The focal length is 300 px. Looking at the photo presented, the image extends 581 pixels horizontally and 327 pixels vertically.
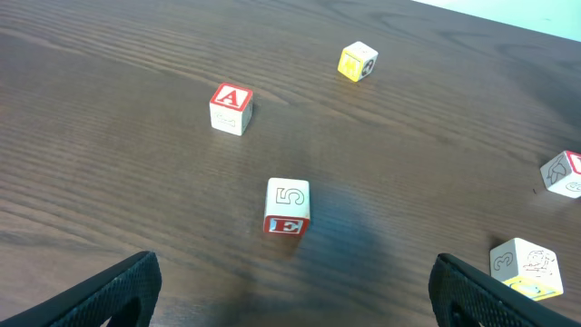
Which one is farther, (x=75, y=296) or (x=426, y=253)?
(x=426, y=253)

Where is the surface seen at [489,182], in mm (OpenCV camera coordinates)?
(192, 17, 285)

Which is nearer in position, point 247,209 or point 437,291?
point 437,291

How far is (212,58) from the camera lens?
1.095 ft

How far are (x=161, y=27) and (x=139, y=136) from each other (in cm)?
17.5

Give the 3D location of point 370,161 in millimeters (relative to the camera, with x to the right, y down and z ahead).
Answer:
(73, -3, 277)

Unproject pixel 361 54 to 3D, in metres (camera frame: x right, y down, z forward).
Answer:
(0.077, -0.123, 0.329)

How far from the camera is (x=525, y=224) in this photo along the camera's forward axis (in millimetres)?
260

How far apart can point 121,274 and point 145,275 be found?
1.3 cm

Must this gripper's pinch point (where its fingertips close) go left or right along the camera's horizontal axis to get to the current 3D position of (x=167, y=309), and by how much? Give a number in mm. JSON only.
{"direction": "left", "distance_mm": 77}

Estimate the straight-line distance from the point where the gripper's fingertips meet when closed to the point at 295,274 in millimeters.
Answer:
118

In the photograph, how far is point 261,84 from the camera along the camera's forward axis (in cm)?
32.0

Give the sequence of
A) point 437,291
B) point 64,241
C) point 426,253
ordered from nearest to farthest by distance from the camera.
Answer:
1. point 437,291
2. point 64,241
3. point 426,253

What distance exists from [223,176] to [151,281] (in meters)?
0.15

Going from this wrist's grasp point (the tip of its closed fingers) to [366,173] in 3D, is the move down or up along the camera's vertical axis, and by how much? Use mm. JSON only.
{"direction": "up", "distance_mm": 25}

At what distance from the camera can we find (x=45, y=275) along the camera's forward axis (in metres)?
0.18

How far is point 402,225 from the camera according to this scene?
241mm

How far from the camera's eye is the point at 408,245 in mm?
231

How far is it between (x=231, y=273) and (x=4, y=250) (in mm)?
144

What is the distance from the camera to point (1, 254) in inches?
7.27

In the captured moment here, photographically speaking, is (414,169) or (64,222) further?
(414,169)

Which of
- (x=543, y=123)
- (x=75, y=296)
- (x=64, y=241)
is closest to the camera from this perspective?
(x=75, y=296)

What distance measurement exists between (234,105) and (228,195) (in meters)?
0.08

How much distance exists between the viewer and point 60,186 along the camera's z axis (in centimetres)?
21.7

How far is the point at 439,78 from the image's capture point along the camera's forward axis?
380mm

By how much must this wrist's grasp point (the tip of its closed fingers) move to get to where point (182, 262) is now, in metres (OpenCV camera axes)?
(-0.073, 0.032, 0.103)

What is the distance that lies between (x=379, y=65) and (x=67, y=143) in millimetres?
344
